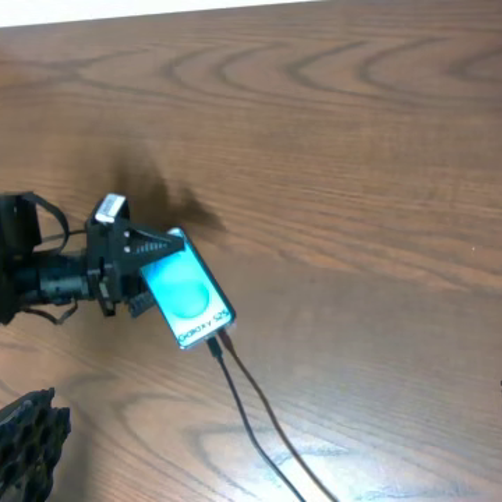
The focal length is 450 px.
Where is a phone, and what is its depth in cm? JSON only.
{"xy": [191, 300], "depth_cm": 49.2}
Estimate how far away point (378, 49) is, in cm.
54.6
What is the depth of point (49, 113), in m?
0.734
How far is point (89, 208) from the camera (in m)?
0.652
